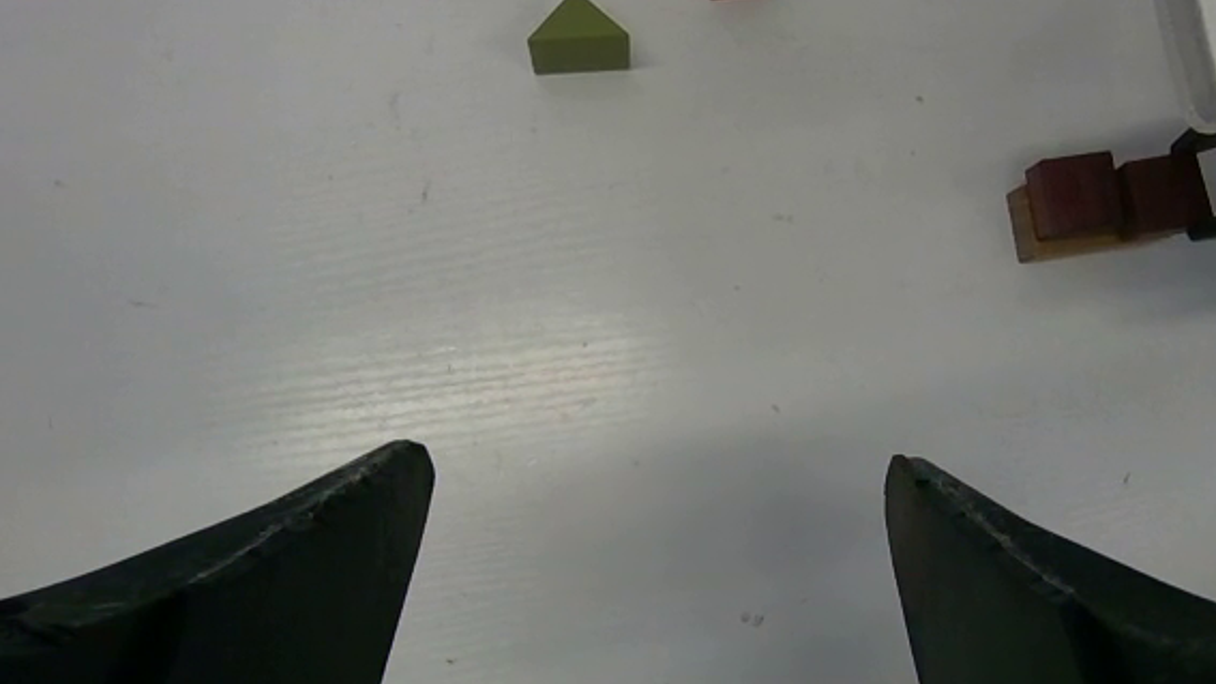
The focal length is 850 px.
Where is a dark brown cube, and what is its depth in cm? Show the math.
Pixel: (1075, 189)
Endpoints: (1030, 203), (1120, 192)
Apparent span = sqrt((1120 - 1030)^2 + (203 - 192)^2) = 91 px
Physical span ≈ 3.4 cm
Distance = focal length * physical span / apparent span = 850 * 3.4 / 91 = 31.8 cm
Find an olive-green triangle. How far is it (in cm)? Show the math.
Pixel: (580, 39)
Endpoints: (532, 34), (624, 30)
Apparent span = sqrt((624 - 532)^2 + (34 - 30)^2) = 92 px
Physical span ≈ 3.4 cm
Distance = focal length * physical span / apparent span = 850 * 3.4 / 92 = 31.4 cm
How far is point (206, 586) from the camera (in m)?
0.084
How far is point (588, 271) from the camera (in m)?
0.336
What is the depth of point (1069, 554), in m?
0.097
